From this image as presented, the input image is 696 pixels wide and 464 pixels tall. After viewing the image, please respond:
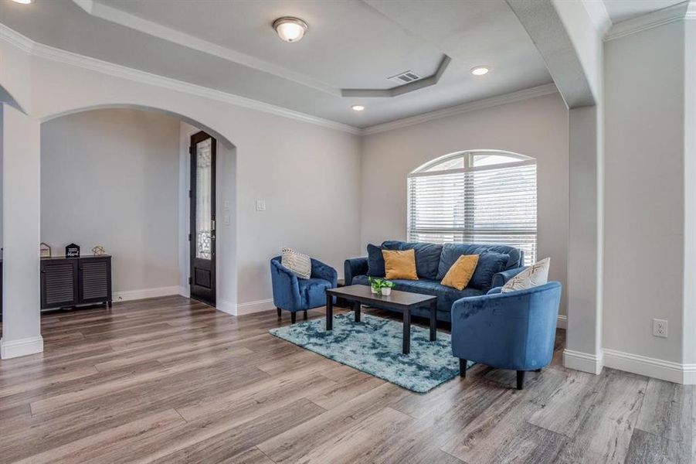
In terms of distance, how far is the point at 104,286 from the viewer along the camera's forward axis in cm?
507

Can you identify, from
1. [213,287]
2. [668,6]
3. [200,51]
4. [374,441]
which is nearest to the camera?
[374,441]

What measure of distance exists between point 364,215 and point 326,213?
768 millimetres

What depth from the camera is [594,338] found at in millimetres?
2941

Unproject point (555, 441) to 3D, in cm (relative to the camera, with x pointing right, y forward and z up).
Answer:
(112, 201, -113)

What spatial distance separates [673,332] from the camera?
277cm

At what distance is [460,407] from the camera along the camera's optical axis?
2385 mm

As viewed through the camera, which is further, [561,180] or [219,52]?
[561,180]

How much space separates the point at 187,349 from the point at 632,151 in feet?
13.5

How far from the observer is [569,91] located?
9.18ft

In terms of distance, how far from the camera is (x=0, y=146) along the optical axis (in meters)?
4.82

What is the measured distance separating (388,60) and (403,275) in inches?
98.7

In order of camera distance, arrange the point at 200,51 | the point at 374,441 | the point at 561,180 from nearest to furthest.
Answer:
the point at 374,441 < the point at 200,51 < the point at 561,180

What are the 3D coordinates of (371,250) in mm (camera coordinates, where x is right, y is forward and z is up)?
(335, 5234, -254)

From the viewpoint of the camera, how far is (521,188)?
450 centimetres

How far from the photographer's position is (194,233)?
5.82 m

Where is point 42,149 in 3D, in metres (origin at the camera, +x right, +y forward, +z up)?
(-4.05, 4.95, 1.09)

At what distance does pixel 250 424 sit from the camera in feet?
7.20

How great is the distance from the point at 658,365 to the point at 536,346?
105 cm

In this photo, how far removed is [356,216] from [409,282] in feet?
6.66

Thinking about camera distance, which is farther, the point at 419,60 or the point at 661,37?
the point at 419,60

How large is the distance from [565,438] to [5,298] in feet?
14.0
